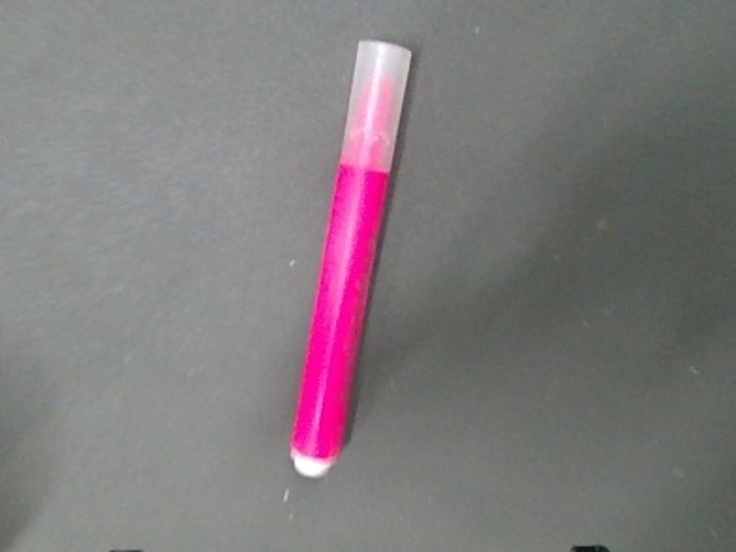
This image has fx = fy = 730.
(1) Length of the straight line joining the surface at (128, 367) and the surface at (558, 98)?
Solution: 6.3 inches
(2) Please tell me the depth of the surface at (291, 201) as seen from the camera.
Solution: 9.1 inches
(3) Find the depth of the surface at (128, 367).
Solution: 9.4 inches
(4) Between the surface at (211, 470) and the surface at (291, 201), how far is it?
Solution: 3.7 inches
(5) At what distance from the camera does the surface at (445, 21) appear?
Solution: 8.8 inches
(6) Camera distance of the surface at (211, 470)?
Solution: 9.6 inches
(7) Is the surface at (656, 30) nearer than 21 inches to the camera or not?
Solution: Yes
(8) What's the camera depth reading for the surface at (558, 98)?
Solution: 8.9 inches
